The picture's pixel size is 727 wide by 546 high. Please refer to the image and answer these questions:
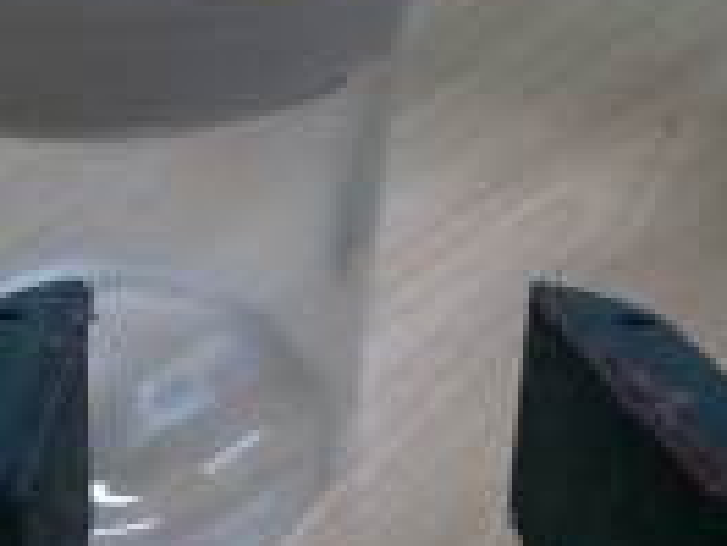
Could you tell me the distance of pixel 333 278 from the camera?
0.157 m

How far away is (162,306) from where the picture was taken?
14.0cm

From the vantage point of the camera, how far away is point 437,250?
0.799 ft

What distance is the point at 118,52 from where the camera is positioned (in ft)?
0.379

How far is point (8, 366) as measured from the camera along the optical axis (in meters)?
0.084

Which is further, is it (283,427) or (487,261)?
(487,261)

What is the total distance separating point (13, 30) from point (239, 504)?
0.079 meters

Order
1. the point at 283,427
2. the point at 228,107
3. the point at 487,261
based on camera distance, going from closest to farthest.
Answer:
the point at 228,107, the point at 283,427, the point at 487,261

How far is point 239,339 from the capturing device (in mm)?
149

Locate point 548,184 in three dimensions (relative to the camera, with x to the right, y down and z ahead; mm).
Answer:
(39, -19, 268)

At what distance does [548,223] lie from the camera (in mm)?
256

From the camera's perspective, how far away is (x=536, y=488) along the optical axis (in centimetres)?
10.3

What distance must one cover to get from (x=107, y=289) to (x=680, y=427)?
0.075 meters

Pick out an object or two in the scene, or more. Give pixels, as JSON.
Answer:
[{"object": "clear jar", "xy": [90, 151]}]

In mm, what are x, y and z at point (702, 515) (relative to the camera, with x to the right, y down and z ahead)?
(20, 15, 76)

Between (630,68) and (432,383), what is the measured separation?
0.455 ft

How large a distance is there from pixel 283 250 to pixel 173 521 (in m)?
0.044
